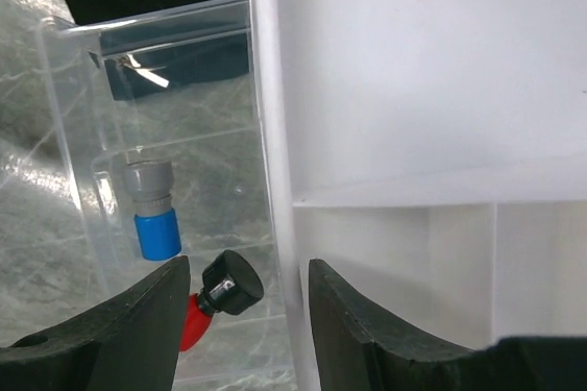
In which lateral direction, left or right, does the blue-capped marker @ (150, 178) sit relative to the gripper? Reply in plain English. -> I'm going with left.
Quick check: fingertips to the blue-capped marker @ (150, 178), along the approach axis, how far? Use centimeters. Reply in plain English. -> I'd say 10.1cm.
